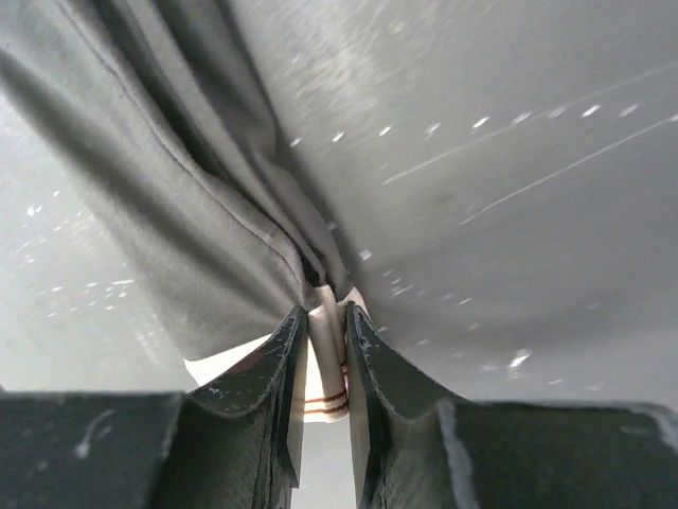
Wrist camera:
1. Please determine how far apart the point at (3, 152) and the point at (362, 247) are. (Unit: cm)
16.6
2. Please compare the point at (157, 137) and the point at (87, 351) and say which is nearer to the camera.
point at (157, 137)
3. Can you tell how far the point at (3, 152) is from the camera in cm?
18.1
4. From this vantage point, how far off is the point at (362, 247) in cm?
14.6
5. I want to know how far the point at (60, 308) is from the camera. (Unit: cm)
21.5
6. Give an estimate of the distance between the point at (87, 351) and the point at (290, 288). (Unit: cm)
15.0
